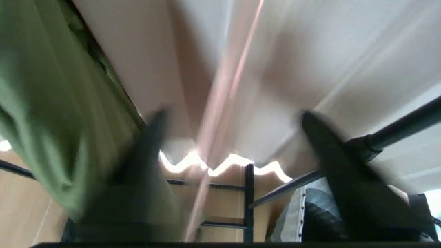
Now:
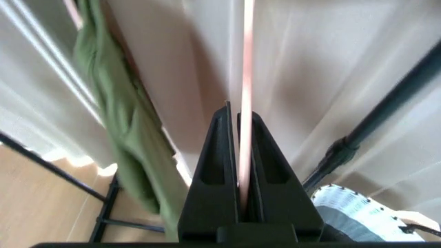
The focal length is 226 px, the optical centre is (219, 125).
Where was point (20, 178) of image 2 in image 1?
out of view
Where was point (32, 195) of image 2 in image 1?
out of view
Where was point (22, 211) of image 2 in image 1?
out of view
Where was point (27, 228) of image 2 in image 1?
out of view
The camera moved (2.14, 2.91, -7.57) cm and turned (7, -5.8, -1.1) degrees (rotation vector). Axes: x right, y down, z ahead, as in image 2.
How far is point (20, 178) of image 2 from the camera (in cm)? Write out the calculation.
Match in image 1: out of view, so can't triangulate
Estimated depth ≈ 115.0 cm
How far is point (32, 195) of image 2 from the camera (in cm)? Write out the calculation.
Match in image 1: out of view, so can't triangulate
Estimated depth ≈ 111.2 cm
